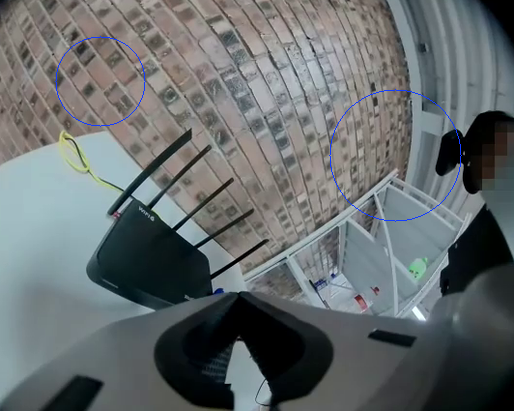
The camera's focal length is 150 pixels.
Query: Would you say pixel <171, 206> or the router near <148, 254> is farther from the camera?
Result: pixel <171, 206>
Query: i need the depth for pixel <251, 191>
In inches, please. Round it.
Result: roughly 24 inches
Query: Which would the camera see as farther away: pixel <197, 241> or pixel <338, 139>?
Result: pixel <338, 139>
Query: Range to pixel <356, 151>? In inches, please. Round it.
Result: roughly 28 inches
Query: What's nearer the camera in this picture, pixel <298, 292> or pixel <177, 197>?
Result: pixel <177, 197>
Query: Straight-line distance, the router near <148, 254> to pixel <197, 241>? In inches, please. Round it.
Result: roughly 12 inches
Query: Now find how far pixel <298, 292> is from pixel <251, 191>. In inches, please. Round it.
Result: roughly 53 inches
